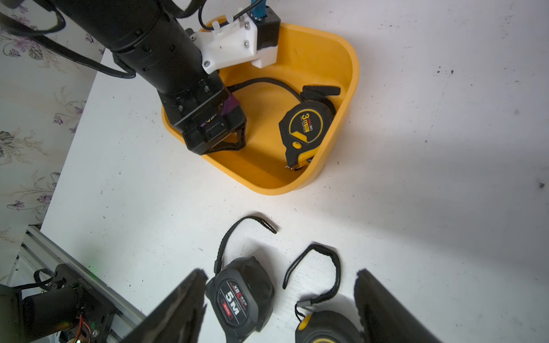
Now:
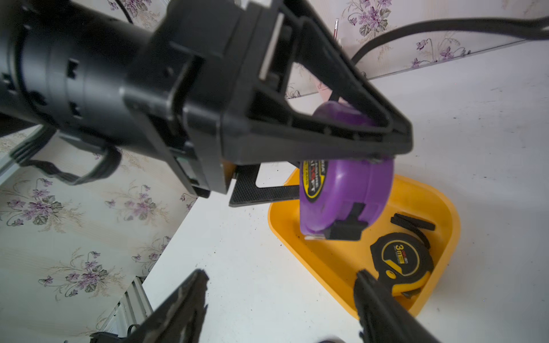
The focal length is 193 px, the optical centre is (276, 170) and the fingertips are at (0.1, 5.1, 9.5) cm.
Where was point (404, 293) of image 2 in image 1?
[308, 159]
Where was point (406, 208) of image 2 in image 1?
[315, 78]
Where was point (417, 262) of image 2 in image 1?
[320, 127]
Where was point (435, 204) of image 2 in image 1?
[340, 60]
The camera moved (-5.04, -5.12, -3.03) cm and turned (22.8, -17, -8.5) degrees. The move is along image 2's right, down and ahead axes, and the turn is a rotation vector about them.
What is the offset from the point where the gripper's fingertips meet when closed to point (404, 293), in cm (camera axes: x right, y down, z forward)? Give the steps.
Same point in image 1: (308, 159)
Lens distortion: small, but non-square pixels can throw off triangulation
Depth by eye ~ 21.4 cm
Right of the camera ~ 14.2 cm
Down from the camera ~ 12.8 cm
Offset = (right, down, depth) - fingertips = (14.2, 12.8, 21.4) - (0.1, 5.1, 9.5) = (14.1, 7.7, 11.9) cm
Between the fingers? no
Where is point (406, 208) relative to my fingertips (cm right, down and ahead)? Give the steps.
Same point in image 1: (315, 78)
Lens distortion: small, but non-square pixels can throw off triangulation
Depth by eye ~ 28.0 cm
Right of the camera ~ 18.9 cm
Down from the camera ~ 5.1 cm
Offset = (right, down, depth) - fingertips = (18.9, 5.1, 28.0) - (0.1, 5.1, 9.5) = (18.8, 0.0, 18.5) cm
Between the fingers? no
